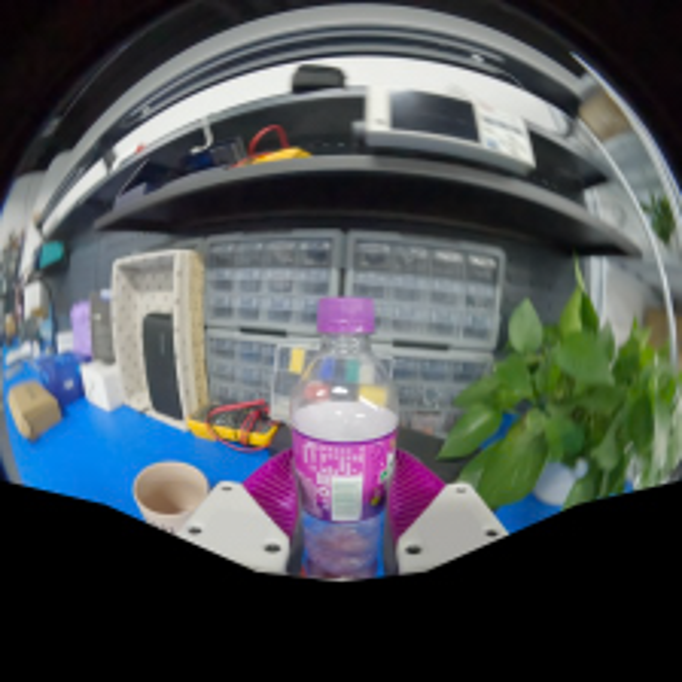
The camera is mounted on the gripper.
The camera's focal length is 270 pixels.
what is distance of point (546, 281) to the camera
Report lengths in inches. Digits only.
21

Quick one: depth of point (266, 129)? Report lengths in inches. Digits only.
11

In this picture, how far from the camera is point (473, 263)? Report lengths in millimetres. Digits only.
398

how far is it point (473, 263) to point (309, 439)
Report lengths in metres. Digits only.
0.41

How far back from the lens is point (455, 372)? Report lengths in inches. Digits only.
17

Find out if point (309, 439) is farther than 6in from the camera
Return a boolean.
false

